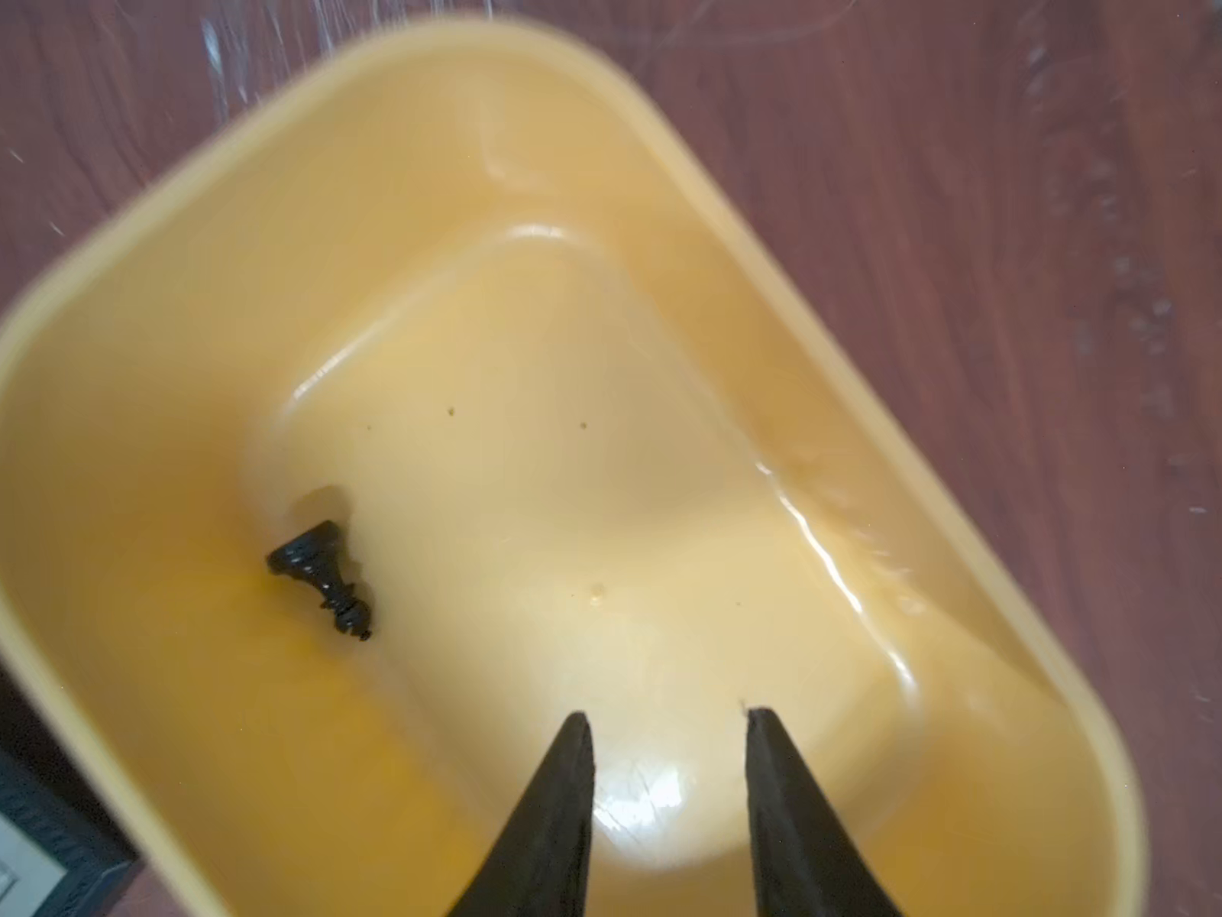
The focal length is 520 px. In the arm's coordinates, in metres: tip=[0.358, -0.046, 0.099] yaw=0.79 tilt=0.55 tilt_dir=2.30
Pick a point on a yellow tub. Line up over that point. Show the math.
Yellow tub: pixel (443, 319)
Spot straight below the gripper: (655, 633)
Error right in the image ≈ -0.069 m
Error up in the image ≈ 0.095 m
Image right, in the arm's axes = (cos(yaw), sin(yaw)) = (cos(0.79), sin(0.79)) = (0.704, 0.710)
Image up, in the arm's axes = (-sin(yaw), cos(yaw)) = (-0.710, 0.704)
Move = error right * image right + error up * image up = -0.069 * (0.704, 0.710) + 0.095 * (-0.710, 0.704) = (-0.116, 0.018) m
Target = tip + move = (0.358, -0.046) + (-0.116, 0.018) = (0.242, -0.028) m
Distance to move = sqrt((-0.116)^2 + 0.018^2) = 0.117 m
Already lined up (within 0.02 m)? 0.117 >= 0.02, so no
